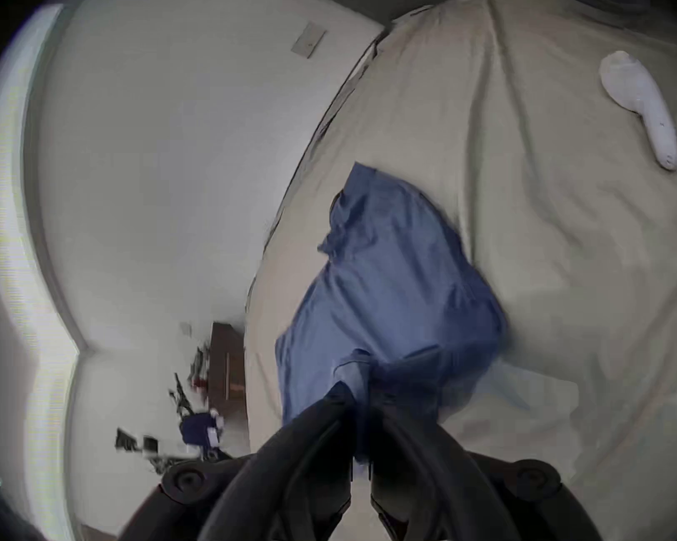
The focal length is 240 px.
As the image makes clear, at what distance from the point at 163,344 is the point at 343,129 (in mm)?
2375

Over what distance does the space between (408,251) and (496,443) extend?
244 mm

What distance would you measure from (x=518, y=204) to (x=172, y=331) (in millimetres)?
2391

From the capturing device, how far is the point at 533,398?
0.130 m

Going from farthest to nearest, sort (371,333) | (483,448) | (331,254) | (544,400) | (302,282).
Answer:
(302,282), (331,254), (371,333), (483,448), (544,400)

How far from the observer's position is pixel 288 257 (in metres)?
0.875

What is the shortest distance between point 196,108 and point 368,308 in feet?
4.044

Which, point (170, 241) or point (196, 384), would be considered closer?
point (170, 241)

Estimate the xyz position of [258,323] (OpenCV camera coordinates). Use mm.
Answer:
(-421, 268, 1170)

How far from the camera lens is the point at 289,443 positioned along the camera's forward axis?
0.059 meters

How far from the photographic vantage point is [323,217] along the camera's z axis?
63.3 cm

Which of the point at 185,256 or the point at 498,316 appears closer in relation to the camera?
the point at 498,316

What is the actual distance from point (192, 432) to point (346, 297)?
63.76 inches

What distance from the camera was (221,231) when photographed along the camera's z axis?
133.5 centimetres

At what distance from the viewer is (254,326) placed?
4.089 ft

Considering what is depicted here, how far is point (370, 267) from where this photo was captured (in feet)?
1.200

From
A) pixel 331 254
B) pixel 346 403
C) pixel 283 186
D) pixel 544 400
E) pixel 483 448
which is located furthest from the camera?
pixel 283 186

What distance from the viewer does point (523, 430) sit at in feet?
0.414

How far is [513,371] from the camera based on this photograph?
0.508 feet

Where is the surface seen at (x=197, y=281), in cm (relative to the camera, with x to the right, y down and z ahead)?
(-101.8, 6.7, 152.7)

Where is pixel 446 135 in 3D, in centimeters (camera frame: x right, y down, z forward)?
(15.1, -20.0, 28.6)

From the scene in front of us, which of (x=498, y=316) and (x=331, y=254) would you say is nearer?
(x=498, y=316)

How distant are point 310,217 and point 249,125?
0.700 meters
